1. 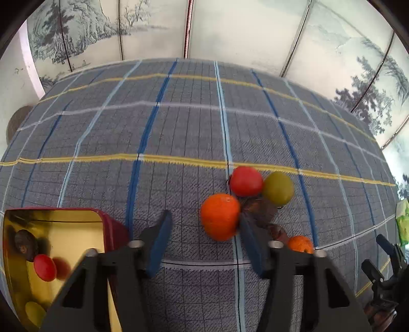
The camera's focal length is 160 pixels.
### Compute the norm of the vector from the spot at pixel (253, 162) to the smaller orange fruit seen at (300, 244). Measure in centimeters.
11.2 centimetres

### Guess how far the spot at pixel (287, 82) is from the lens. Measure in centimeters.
36.6 centimetres

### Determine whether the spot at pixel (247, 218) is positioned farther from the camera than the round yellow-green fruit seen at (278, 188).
no

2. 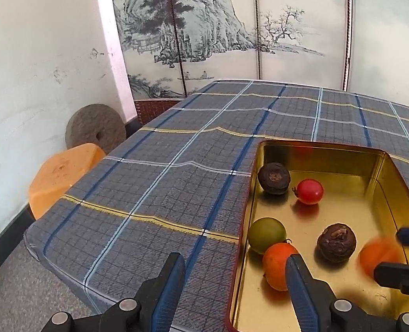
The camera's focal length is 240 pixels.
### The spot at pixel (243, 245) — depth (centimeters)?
19.7 centimetres

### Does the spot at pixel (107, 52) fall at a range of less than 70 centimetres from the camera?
no

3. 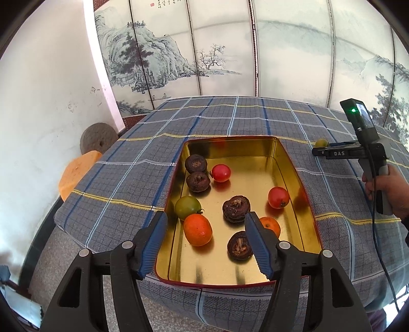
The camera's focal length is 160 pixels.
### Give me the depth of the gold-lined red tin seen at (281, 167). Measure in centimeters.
25.4 centimetres

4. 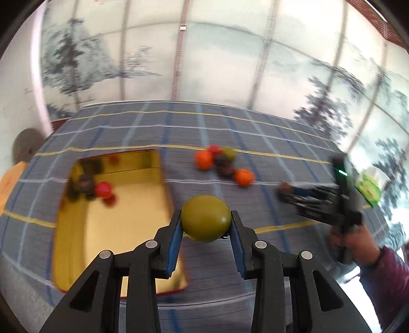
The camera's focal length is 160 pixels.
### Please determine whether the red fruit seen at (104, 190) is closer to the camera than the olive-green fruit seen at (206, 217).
no

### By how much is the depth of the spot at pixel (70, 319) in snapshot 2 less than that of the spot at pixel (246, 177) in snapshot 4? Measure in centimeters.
23.8 centimetres

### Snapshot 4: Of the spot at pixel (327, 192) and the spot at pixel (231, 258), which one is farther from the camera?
the spot at pixel (327, 192)

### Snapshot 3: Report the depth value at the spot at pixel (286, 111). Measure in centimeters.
47.1 centimetres

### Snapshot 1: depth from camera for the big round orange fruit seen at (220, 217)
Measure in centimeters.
11.5 centimetres

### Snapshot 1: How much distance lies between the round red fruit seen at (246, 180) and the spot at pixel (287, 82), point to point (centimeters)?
41.2 centimetres

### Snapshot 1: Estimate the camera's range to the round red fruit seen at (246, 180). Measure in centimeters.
14.5 centimetres

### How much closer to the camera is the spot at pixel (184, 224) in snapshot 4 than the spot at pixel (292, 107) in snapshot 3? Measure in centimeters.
38.8 centimetres

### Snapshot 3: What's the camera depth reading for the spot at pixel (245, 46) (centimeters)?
69.2 centimetres

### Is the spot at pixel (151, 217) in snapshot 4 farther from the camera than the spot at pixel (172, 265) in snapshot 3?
yes

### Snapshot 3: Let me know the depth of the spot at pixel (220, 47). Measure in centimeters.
79.1 centimetres

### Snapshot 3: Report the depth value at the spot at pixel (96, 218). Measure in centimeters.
23.8 centimetres

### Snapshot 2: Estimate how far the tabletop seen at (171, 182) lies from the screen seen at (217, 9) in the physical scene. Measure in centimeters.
117.7 centimetres

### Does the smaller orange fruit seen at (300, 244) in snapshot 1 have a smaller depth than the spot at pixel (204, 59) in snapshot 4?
yes

